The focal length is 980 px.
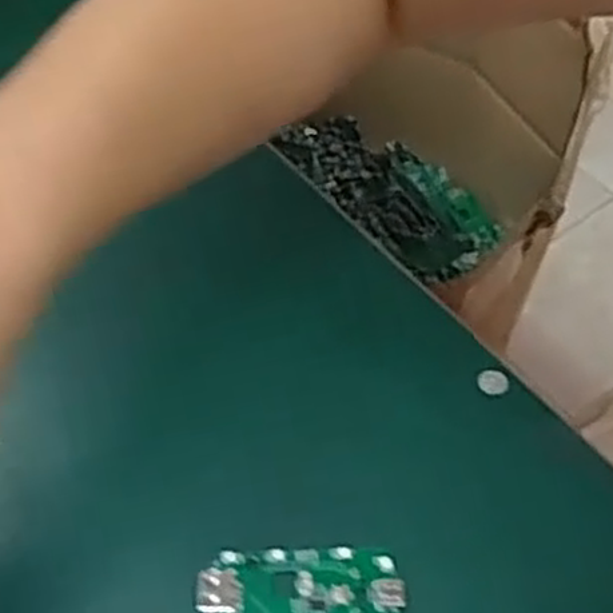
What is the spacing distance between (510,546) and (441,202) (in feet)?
2.368

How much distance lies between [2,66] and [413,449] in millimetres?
292

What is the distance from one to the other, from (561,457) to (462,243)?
657 mm

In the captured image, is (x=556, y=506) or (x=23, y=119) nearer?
(x=23, y=119)

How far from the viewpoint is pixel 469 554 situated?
0.326m

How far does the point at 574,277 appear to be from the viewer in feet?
4.459

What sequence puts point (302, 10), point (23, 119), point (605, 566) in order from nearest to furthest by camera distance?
1. point (23, 119)
2. point (302, 10)
3. point (605, 566)

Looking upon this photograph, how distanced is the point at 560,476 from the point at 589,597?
44 mm

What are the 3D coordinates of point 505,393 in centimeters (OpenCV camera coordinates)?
(7.1, 3.2, 35.8)

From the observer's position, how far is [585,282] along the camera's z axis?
135.0 centimetres

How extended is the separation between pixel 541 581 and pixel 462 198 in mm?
732

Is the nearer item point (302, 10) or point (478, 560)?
point (302, 10)

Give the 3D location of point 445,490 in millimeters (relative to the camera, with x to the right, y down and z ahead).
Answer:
(48, 64, 341)

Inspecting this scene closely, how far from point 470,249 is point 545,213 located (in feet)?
1.086

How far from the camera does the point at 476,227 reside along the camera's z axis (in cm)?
101.7

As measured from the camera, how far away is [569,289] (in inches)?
53.06

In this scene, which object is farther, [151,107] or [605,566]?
[605,566]

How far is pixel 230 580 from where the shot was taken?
1.017 ft

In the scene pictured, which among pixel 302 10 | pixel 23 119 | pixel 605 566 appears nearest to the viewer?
pixel 23 119

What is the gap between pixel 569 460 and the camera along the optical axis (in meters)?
0.347

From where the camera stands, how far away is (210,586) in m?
0.308

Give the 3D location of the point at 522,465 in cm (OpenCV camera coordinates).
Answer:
(7.5, 5.6, 34.5)

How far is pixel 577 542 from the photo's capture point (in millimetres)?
329
